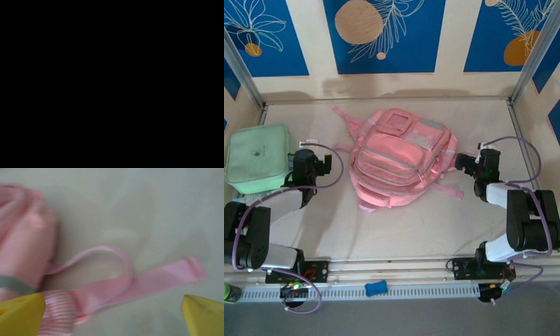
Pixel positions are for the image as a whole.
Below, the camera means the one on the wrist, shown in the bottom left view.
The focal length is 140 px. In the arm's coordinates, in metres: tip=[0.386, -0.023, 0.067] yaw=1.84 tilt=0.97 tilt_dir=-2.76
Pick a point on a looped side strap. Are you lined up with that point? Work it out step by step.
Looped side strap: pixel (140, 280)
Where the gripper would land if lowered straight down: (120, 309)
Gap right in the image ~ 0.023 m
Gap up in the image ~ 0.029 m
Image right, in the arm's axes = (cos(yaw), sin(yaw)) = (cos(1.84), sin(1.84)) = (-0.266, 0.964)
Image up, in the arm's axes = (-sin(yaw), cos(yaw)) = (-0.964, -0.266)
Move = gap right * image right + gap up * image up = 0.023 * (-0.266, 0.964) + 0.029 * (-0.964, -0.266) = (-0.034, 0.014) m
Goal = tip + move = (0.386, -0.023) + (-0.034, 0.014) = (0.352, -0.009) m
Distance to move = sqrt((-0.034)**2 + 0.014**2) = 0.037 m
Lined up (within 0.02 m)? 0.037 >= 0.02, so no
